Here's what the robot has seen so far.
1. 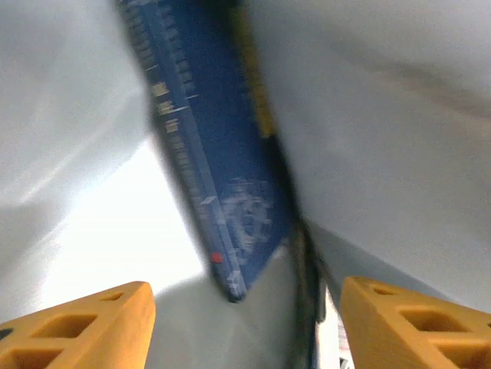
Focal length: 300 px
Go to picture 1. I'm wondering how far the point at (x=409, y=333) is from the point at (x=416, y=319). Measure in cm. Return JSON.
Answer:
{"result_cm": 1.5}
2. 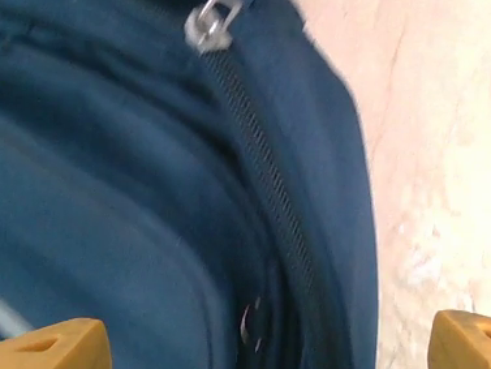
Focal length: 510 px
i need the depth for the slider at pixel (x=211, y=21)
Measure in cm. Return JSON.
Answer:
{"result_cm": 12.4}
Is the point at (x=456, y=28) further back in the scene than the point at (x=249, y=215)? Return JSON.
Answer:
{"result": true}
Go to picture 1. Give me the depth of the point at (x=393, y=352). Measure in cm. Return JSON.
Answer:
{"result_cm": 6.3}
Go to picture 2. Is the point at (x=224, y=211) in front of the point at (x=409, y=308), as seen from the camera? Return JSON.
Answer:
{"result": true}
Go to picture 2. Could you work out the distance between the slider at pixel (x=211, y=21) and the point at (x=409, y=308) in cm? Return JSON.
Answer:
{"result_cm": 14.2}
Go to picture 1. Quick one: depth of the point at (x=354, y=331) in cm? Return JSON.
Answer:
{"result_cm": 8.4}
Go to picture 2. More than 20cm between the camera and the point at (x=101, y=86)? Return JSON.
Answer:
{"result": false}
